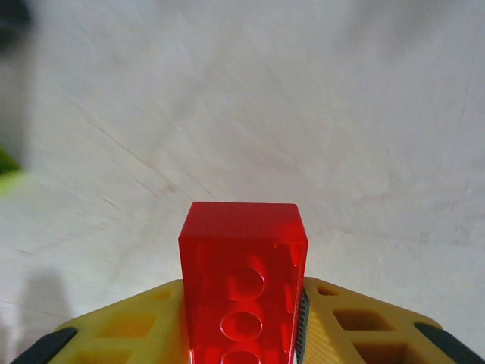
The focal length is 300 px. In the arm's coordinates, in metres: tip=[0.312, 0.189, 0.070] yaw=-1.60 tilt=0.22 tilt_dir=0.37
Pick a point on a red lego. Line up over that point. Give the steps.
Red lego: pixel (243, 250)
Going straight down, the gripper lands at: (243, 295)
Offset right in the image ≈ 0.001 m
Offset up in the image ≈ 0.023 m
Image right, in the arm's axes = (cos(yaw), sin(yaw)) = (cos(-1.60), sin(-1.60)) = (-0.029, -1.000)
Image up, in the arm's axes = (-sin(yaw), cos(yaw)) = (1.000, -0.029)
Move = offset right × image right + offset up × image up = 0.001 × (-0.029, -1.000) + 0.023 × (1.000, -0.029) = (0.023, -0.002) m
Target = tip + move = (0.312, 0.189) + (0.023, -0.002) = (0.335, 0.187) m
Length of the move = √(0.023² + (-0.002)²) = 0.023 m
Lined up before moving (within 0.02 m)? 0.023 ≥ 0.02, so no
